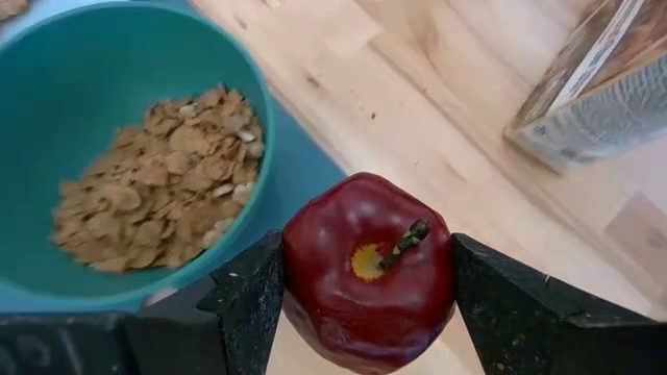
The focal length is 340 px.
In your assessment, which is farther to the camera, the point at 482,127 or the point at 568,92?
the point at 482,127

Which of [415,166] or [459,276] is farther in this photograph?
[415,166]

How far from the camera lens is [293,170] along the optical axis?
0.23 meters

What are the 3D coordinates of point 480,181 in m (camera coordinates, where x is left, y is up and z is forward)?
(-0.098, 0.007, 0.234)

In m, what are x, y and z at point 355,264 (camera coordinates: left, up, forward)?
(-0.005, -0.020, 0.094)

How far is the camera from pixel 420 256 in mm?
95

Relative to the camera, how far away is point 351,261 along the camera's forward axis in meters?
0.09

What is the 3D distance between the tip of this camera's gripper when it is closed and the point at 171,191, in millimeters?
132

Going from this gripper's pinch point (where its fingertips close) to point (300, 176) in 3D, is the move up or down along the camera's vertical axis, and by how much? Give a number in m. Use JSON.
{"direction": "up", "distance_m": 0.028}

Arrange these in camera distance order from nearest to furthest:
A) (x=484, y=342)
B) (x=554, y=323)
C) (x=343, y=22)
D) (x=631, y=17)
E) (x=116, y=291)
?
1. (x=554, y=323)
2. (x=484, y=342)
3. (x=116, y=291)
4. (x=631, y=17)
5. (x=343, y=22)

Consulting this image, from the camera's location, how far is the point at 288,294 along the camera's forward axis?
99mm

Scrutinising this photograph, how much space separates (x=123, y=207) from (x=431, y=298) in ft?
0.56

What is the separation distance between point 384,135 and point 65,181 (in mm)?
202

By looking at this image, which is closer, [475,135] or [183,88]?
[183,88]

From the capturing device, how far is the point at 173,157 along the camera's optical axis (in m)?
0.19

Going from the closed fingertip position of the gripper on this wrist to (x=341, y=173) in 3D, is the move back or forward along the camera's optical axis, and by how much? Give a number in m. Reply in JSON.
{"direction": "forward", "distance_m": 0.122}

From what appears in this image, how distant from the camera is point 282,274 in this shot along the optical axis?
0.10 meters

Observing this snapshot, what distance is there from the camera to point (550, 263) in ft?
0.72

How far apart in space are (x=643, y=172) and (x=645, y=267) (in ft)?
0.22

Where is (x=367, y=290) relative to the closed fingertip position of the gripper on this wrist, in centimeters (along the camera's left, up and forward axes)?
(0.3, -0.8, -2.0)

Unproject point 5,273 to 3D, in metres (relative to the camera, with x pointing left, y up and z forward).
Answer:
(0.141, -0.035, 0.142)

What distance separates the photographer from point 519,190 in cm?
23.2

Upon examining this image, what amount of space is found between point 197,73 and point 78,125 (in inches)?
3.02

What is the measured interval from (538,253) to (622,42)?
0.13 m

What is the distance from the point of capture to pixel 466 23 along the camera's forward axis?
10.66 inches

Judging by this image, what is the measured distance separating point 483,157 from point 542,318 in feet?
0.63

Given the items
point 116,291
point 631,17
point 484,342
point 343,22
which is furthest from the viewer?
point 343,22
